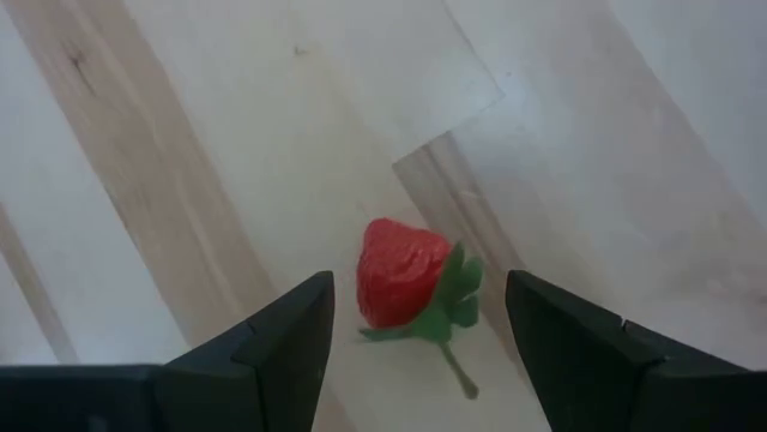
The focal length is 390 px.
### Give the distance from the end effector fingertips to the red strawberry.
Approx. 1.3 centimeters

